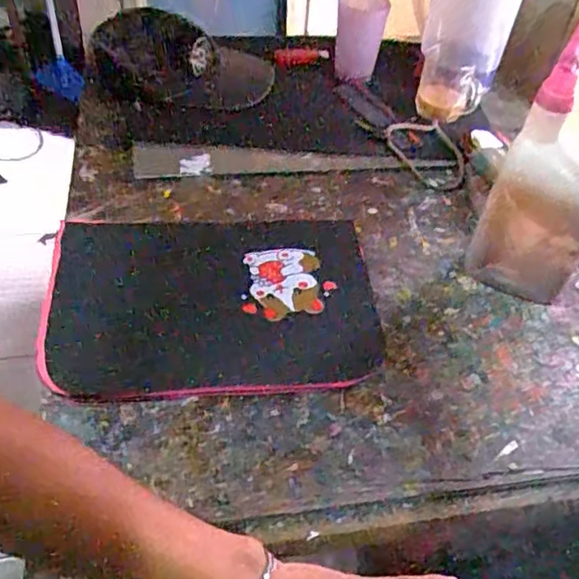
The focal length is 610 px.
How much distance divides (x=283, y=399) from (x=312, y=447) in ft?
0.167

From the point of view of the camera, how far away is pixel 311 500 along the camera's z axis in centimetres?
45.5

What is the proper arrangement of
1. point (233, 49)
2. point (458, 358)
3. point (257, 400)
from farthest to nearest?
point (233, 49) > point (458, 358) > point (257, 400)

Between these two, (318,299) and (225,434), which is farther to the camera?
(318,299)

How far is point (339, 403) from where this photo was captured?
517 mm

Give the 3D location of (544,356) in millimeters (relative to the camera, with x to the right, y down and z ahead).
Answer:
(241, 64, 565)

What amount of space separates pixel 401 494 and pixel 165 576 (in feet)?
0.647

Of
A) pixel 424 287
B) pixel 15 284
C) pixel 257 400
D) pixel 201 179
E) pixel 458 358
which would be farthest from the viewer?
pixel 15 284

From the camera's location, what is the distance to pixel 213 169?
0.725 metres

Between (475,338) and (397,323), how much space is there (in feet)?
0.250

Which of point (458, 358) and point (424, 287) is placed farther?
point (424, 287)

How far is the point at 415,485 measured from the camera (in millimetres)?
471

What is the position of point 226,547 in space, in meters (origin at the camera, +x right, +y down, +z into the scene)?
(-0.038, 0.156, 0.366)

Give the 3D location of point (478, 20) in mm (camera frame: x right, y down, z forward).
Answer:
(250, -354, 799)

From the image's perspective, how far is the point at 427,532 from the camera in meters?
0.448

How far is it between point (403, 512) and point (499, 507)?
0.076m

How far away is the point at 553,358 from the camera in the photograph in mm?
564

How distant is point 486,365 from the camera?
55.8 cm

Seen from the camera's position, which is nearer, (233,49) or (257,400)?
(257,400)

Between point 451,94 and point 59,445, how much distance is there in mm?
675

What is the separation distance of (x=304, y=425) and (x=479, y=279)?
25.4 centimetres

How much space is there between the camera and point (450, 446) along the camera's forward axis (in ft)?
1.627

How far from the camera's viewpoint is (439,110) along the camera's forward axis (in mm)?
823
